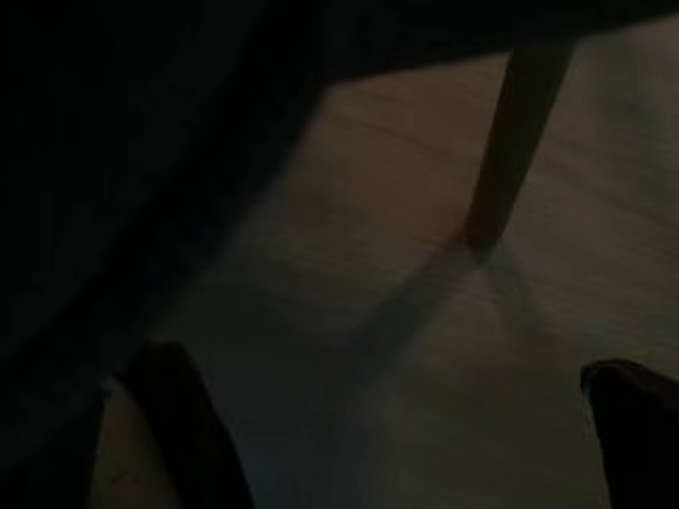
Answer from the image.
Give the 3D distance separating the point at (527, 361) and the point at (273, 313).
0.130 meters
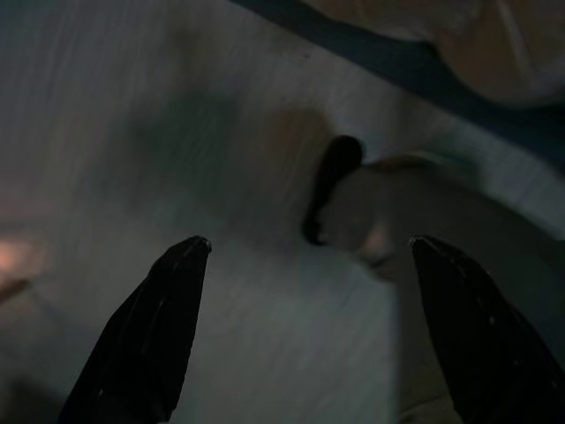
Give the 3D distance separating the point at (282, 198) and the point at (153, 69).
0.288 meters
